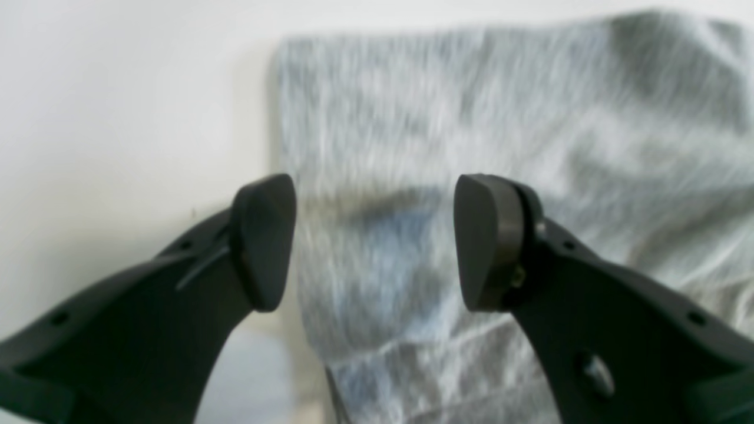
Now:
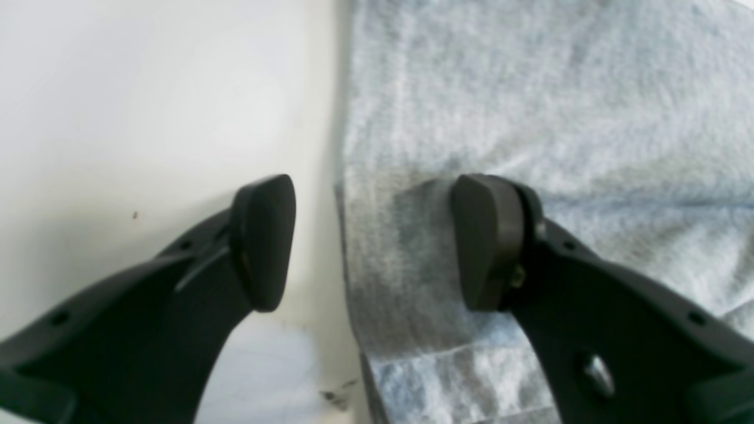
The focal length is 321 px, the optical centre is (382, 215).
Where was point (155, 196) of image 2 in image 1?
[207, 201]
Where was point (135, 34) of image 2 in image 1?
[197, 69]
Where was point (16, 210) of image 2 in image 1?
[92, 212]
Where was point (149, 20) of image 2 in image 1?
[209, 58]
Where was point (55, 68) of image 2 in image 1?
[131, 96]
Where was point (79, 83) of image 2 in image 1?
[150, 108]
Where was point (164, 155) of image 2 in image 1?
[216, 167]
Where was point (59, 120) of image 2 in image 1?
[132, 138]
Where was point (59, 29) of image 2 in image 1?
[136, 65]
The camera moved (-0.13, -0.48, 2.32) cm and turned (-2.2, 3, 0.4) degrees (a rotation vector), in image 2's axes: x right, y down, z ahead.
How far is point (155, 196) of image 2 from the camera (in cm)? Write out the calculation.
In image 1: (207, 201)
Lens distortion: small
With the camera's turn undone = (207, 201) rotated by (2.2, -3, -0.4) degrees = (184, 189)
Parallax in x = 184 - 155 = 29 px
Pixels from centre = 184 - 382 = -198 px
Depth = (focal length × move right - pixels from centre × move ahead) / parallax = (321 × (-0.13) - (-198) × 2.32) / 29 = (-41.73 - (-459.36)) / 29 = 417.63 / 29 = 14.4 cm
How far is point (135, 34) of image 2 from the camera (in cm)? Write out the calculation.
In image 1: (197, 69)
Lens distortion: small
With the camera's turn undone = (197, 69) rotated by (2.2, -3, -0.4) degrees = (169, 50)
Parallax in x = 169 - 135 = 34 px
Pixels from centre = 169 - 382 = -213 px
Depth = (focal length × move right - pixels from centre × move ahead) / parallax = (321 × (-0.13) - (-213) × 2.32) / 34 = (-41.73 - (-494.16)) / 34 = 452.43 / 34 = 13.3 cm
